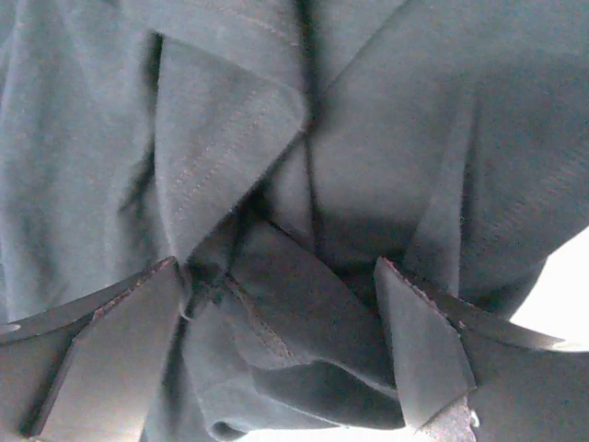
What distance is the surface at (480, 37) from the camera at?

10.4 centimeters

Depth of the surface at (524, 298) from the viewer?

12.0 centimeters

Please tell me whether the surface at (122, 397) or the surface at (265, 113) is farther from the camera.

the surface at (265, 113)

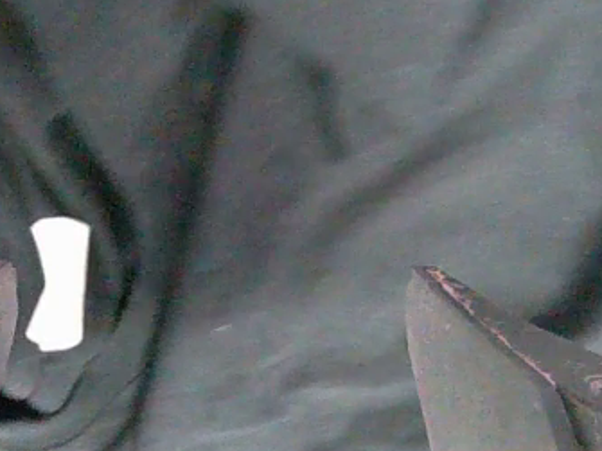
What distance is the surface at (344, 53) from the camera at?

18.4 centimeters

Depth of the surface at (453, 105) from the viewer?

19.9 centimeters

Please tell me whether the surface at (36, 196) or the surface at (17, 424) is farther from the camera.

the surface at (17, 424)

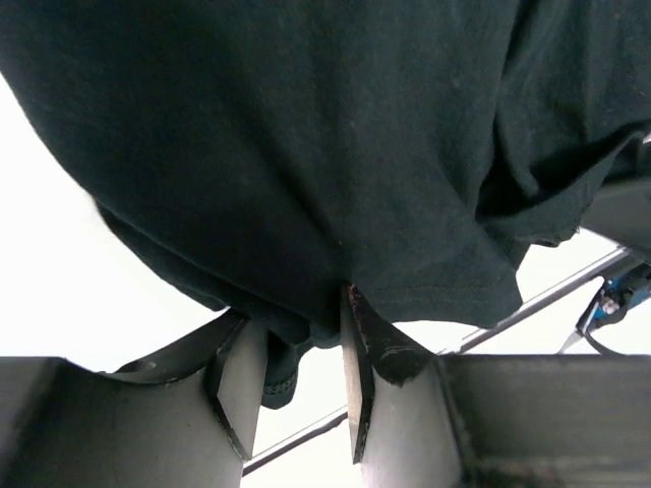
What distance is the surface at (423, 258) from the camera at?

15.9 centimeters

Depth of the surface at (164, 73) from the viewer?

9.3 centimeters

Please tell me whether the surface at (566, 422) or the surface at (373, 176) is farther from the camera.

the surface at (373, 176)

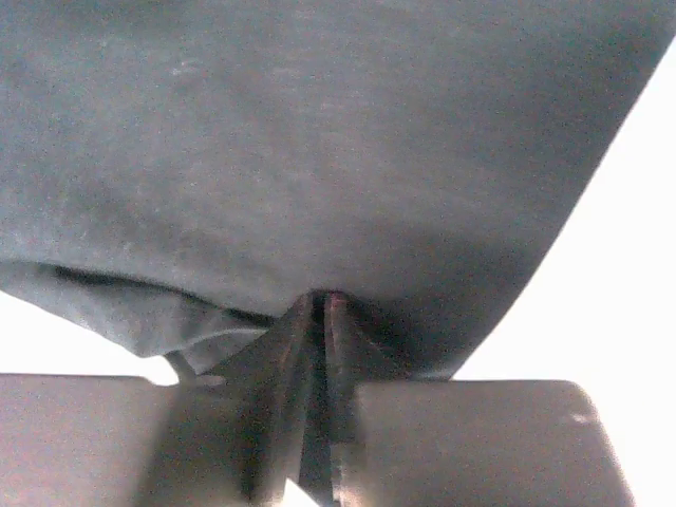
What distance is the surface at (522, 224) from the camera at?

10.6 centimeters

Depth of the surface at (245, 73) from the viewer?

11.3 centimeters

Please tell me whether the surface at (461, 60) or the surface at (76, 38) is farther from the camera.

the surface at (76, 38)

